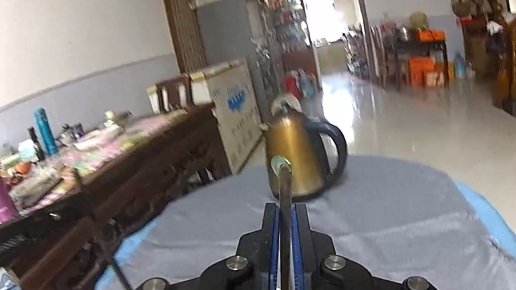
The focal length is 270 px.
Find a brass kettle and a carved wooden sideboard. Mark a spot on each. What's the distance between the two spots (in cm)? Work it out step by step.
Brass kettle: pixel (292, 135), depth ≈ 61.0 cm
Carved wooden sideboard: pixel (150, 190), depth ≈ 70.7 cm
Offset across the image ≈ 43.9 cm
Depth offset = 70.7 - 61.0 = 9.7 cm
Straight-line distance = sqrt(offset across the image^2 + depth offset^2) = sqrt(43.9^2 + 9.7^2) = 45.0 cm
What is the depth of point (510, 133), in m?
1.787
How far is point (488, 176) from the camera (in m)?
1.388
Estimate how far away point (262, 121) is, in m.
3.043
